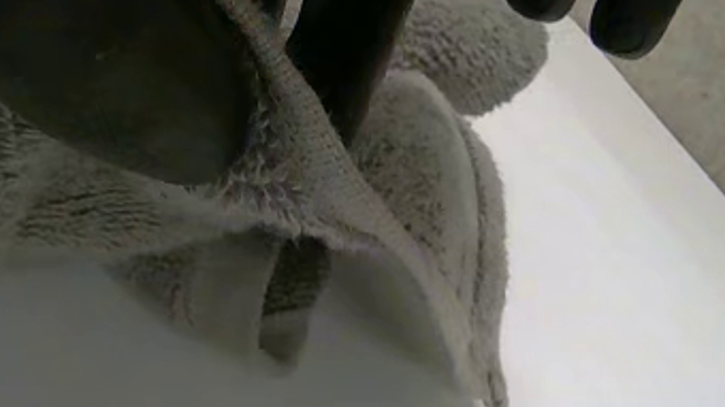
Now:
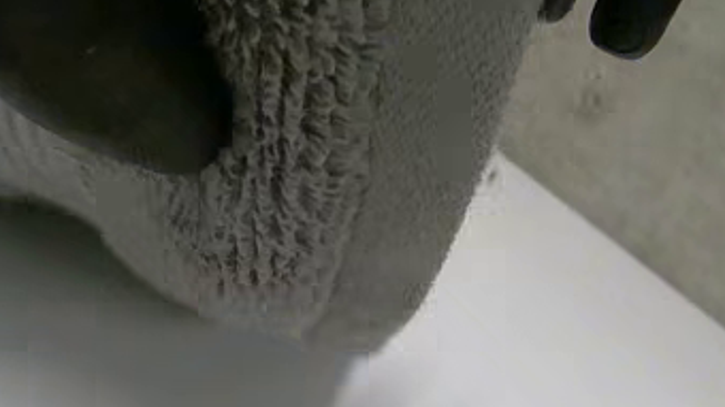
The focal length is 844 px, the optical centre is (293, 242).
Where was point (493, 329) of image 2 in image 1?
out of view
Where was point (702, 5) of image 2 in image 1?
out of view
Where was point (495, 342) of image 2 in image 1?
out of view
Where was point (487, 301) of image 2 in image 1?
out of view
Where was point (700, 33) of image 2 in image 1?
out of view
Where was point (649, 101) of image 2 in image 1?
out of view
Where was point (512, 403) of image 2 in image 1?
out of view
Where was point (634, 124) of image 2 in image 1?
out of view
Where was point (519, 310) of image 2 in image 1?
out of view
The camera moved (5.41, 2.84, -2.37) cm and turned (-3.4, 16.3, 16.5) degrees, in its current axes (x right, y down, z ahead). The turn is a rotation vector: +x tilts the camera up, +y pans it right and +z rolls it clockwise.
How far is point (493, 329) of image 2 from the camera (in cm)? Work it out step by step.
In image 1: out of view, so can't triangulate
Depth ≈ 43.9 cm
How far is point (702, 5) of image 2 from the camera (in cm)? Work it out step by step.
In image 1: out of view, so can't triangulate
Depth ≈ 58.6 cm
